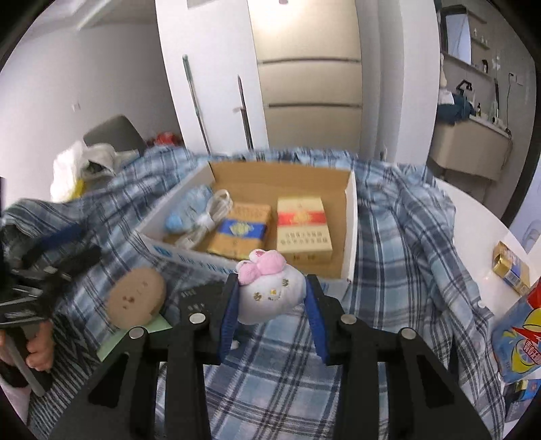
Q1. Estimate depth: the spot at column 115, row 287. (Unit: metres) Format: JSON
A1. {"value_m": 0.185}

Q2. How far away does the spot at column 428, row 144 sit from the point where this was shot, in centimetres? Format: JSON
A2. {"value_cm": 92.3}

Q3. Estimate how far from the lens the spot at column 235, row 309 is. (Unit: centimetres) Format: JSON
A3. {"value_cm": 9.2}

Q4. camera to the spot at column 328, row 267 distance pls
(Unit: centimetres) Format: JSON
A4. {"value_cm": 20.6}

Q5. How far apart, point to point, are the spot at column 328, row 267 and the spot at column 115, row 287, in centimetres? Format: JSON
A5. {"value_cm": 24.4}

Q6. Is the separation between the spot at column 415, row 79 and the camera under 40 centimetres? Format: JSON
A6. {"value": false}

